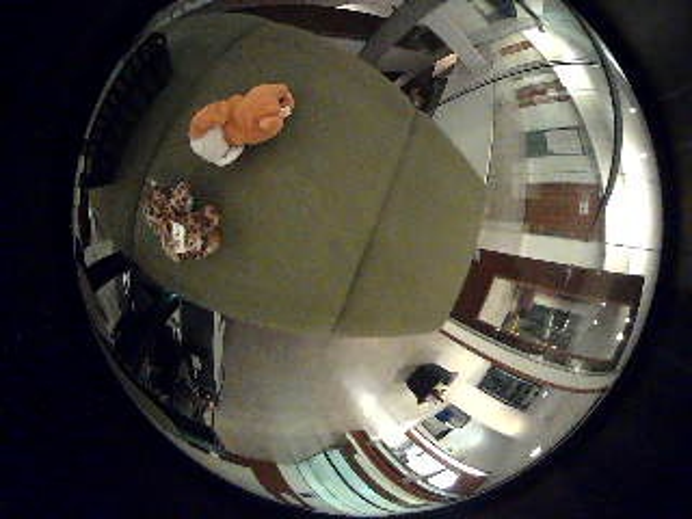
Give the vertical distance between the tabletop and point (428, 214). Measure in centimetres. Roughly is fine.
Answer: 0
